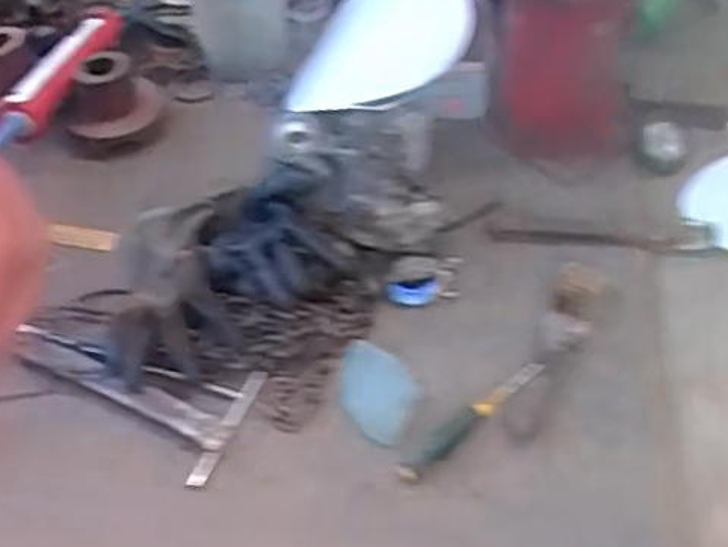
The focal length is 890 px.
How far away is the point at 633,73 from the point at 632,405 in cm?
42.5

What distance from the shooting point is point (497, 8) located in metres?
0.92

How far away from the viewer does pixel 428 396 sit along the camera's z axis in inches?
30.63

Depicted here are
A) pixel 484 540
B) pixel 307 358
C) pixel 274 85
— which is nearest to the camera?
pixel 484 540

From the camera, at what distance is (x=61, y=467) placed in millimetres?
780

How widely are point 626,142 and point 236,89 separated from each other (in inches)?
18.66

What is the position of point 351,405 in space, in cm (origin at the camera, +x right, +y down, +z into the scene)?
(-1.1, 11.5, 78.0)

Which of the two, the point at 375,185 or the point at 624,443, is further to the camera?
the point at 375,185

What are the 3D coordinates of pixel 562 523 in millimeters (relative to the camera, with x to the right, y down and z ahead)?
(156, 196, 699)

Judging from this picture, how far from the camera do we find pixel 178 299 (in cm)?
82.8

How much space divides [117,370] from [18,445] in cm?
10.5

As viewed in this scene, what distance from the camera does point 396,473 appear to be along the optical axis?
29.12 inches

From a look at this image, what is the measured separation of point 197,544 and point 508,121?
551 millimetres

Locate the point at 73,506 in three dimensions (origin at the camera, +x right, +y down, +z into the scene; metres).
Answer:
(-0.242, 0.194, 0.751)

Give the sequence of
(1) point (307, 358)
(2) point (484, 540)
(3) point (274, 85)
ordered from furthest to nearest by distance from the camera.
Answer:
1. (3) point (274, 85)
2. (1) point (307, 358)
3. (2) point (484, 540)

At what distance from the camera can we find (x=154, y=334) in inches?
32.67

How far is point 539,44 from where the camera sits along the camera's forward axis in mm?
953

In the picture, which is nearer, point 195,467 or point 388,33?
point 195,467

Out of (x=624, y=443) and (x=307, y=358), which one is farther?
(x=307, y=358)

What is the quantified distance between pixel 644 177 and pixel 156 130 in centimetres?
57.3

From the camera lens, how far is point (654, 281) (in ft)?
2.79

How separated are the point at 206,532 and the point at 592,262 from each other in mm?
436

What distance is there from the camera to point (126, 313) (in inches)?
33.37
